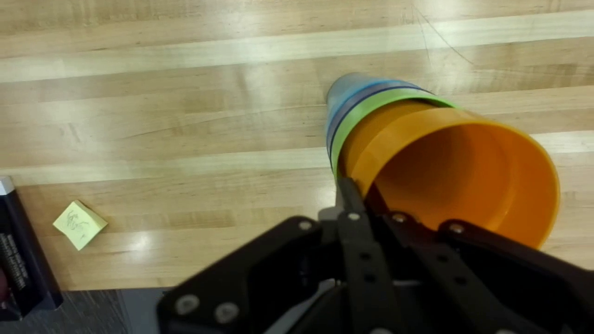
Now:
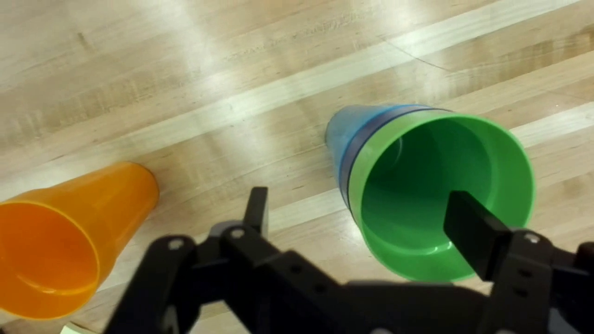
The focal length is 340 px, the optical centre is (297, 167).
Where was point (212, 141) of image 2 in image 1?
[245, 72]
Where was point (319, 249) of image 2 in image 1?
[312, 195]
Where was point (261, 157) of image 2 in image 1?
[284, 100]
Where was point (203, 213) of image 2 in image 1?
[219, 135]
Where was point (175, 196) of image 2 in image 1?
[198, 114]
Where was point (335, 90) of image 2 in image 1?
[369, 56]
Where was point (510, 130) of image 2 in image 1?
hidden
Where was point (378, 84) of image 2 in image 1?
[410, 62]
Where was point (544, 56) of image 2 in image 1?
[565, 77]
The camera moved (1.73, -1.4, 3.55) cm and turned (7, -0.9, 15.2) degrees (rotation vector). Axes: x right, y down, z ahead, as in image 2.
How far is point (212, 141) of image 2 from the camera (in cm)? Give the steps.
Same point in image 1: (245, 72)
Lens distortion: small
Corrected for the turn = (245, 72) rotated by (-7, 0.9, -15.2) degrees = (234, 131)
Parallax in x = 234 - 212 = 22 px
Pixels from centre = 234 - 297 = -63 px
Depth = (focal length * move right - pixels from centre * move ahead) / parallax = (340 * 1.73 - (-63) * 3.55) / 22 = (588.2 - (-223.65)) / 22 = 811.85 / 22 = 36.9 cm
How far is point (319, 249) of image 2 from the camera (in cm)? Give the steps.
Same point in image 1: (312, 195)
Lens distortion: small
Corrected for the turn = (312, 195) rotated by (-7, 0.9, -15.2) degrees = (330, 231)
Parallax in y = 231 - 249 = -18 px
Pixels from centre = 231 - 167 = 64 px
Depth = (focal length * move down - pixels from centre * move ahead) / parallax = (340 * (-1.4) - 64 * 3.55) / (-18) = (-476 - 227.2) / (-18) = -703.2 / (-18) = 39.1 cm
